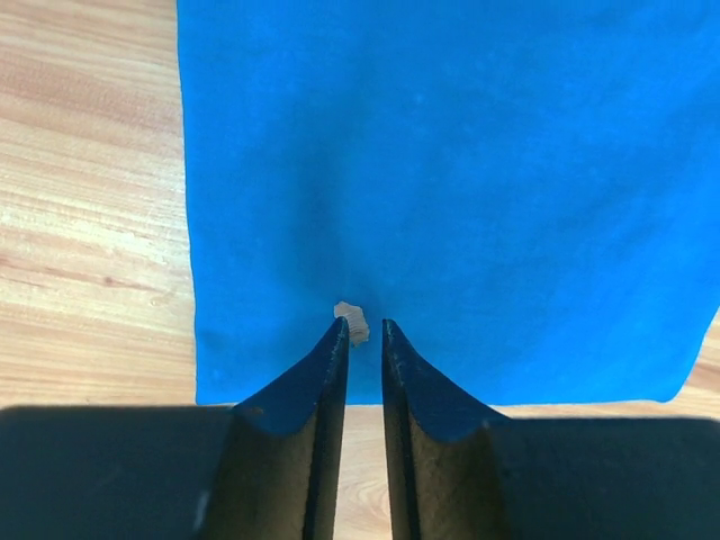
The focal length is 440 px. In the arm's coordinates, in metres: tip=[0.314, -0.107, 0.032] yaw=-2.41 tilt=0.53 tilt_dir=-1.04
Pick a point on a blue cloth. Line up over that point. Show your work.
Blue cloth: pixel (488, 173)
Going straight down, the gripper lands at: (362, 326)
Offset right in the picture ≈ 0.040 m
Offset up in the picture ≈ 0.052 m
Picture right, in the arm's axes = (cos(yaw), sin(yaw)) = (cos(-2.41), sin(-2.41)) = (-0.744, -0.668)
Picture up, in the arm's axes = (-sin(yaw), cos(yaw)) = (0.668, -0.744)
Move = offset right * picture right + offset up * picture up = 0.040 * (-0.744, -0.668) + 0.052 * (0.668, -0.744) = (0.005, -0.065) m
New position = tip + move = (0.314, -0.107) + (0.005, -0.065) = (0.319, -0.172) m
Length of the move = sqrt(0.005^2 + (-0.065)^2) = 0.065 m
Lined up before the move (within 0.02 m)? 0.065 >= 0.02, so no
